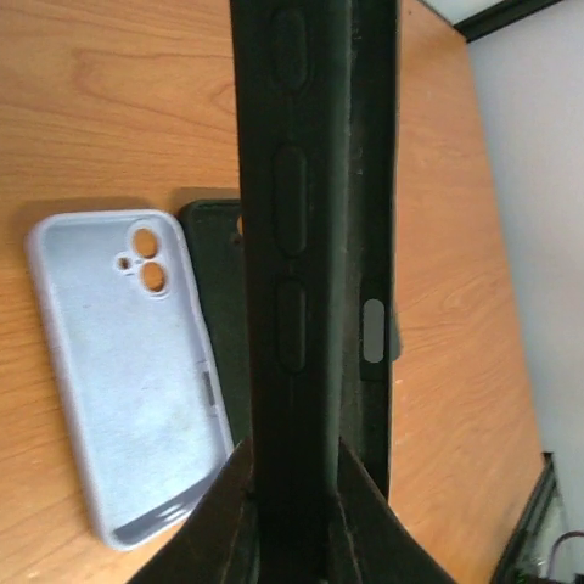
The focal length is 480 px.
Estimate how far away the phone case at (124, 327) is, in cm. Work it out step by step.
True size: about 15.3 cm
Edge pixels: (97, 211), (172, 524)
Apparent size = sqrt((172 - 97)^2 + (524 - 211)^2) = 322 px
Distance = focal length * true size / apparent size = 480 * 15.3 / 322 = 22.8 cm
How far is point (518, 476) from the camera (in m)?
0.67
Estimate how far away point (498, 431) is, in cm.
62.3
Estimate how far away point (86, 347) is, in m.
0.21
